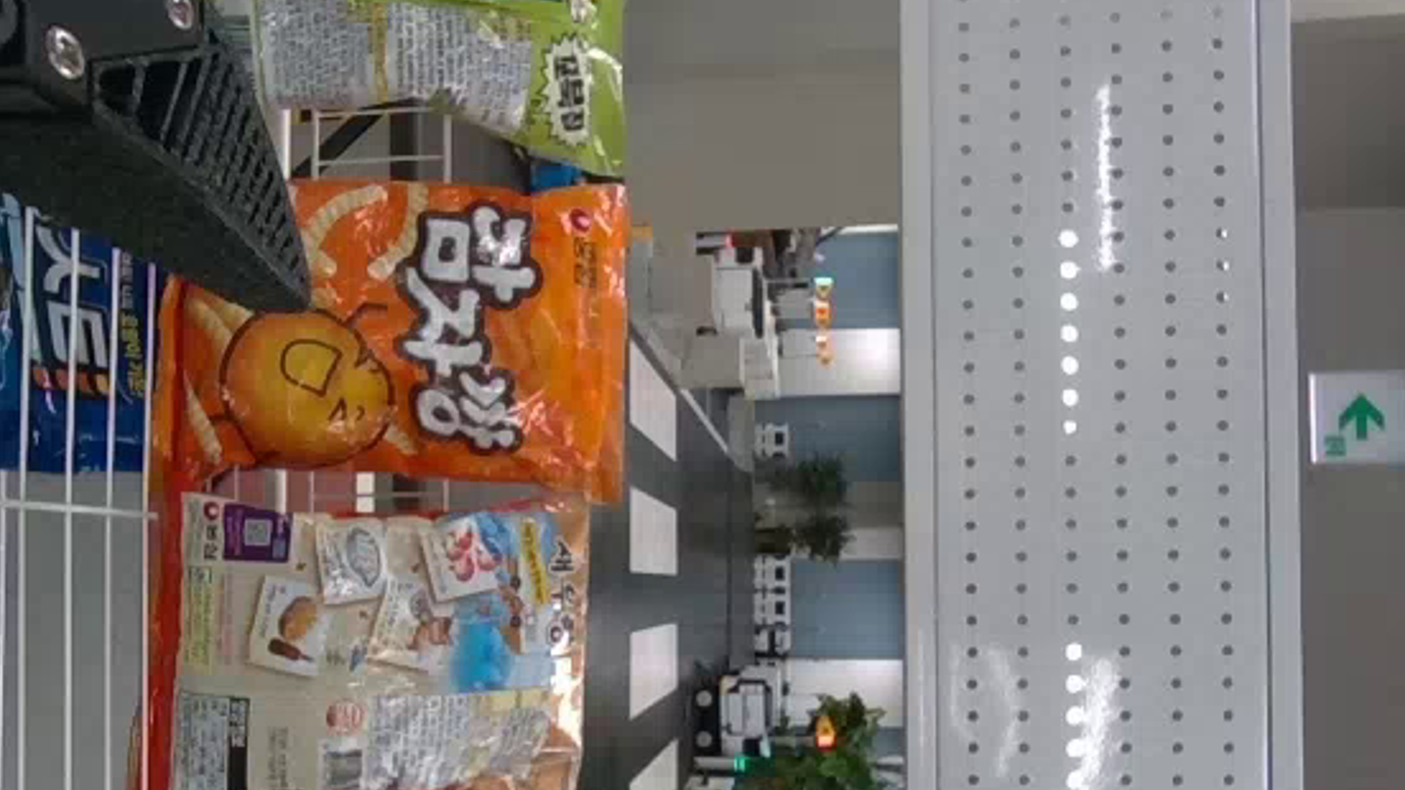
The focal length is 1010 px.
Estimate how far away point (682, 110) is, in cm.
183.9
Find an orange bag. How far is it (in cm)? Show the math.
Pixel: (457, 350)
Opposite edges: (164, 329), (623, 344)
Size in the image = sqrt((623 - 164)**2 + (344 - 329)**2) = 459 px
Actual size ~ 21.3 cm
Depth = focal length * actual size / size in the image = 1010 * 21.3 / 459 = 46.9 cm
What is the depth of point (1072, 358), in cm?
50.0
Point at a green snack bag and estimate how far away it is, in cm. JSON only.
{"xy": [498, 31], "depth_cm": 49.4}
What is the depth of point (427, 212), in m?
0.484
